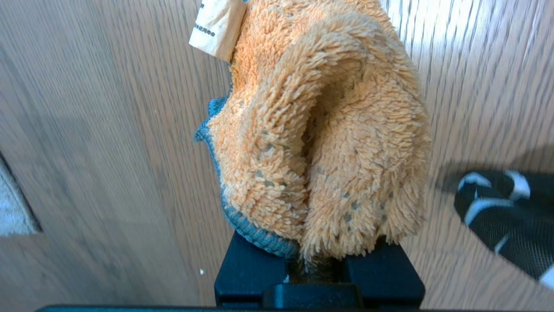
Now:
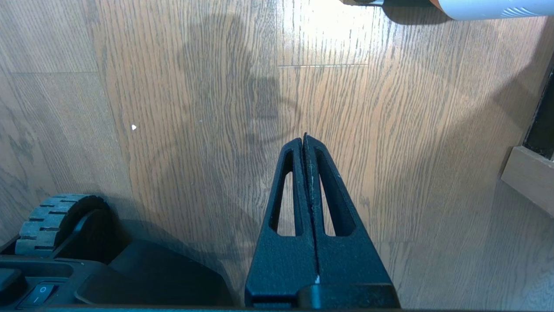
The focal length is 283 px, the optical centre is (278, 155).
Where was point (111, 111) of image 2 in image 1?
[181, 256]
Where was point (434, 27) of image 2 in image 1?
out of view
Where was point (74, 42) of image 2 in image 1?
[148, 202]
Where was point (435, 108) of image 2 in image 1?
out of view
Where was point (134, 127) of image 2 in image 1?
[202, 271]
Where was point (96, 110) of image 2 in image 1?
[168, 254]
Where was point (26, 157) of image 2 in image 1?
[116, 277]
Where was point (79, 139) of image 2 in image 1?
[155, 272]
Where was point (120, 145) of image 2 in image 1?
[190, 282]
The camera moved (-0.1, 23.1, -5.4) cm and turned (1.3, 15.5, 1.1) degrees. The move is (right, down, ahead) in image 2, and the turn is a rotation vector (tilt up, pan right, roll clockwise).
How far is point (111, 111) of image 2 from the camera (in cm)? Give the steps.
Match in image 1: (181, 256)
Lens distortion: small
With the camera's turn undone = (181, 256) rotated by (-1.3, -15.5, -1.1) degrees = (85, 282)
Parallax in y = 282 - 111 = 171 px
Pixels from centre = 282 - 155 = 127 px
Depth = (focal length * move down - pixels from centre * move ahead) / parallax = (283 * 23.1 - 127 * (-5.4)) / 171 = (6537.3 - (-685.8)) / 171 = 7223.1 / 171 = 42.2 cm
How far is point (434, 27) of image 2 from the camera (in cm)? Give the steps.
Match in image 1: out of view, so can't triangulate
Depth: about 36.9 cm
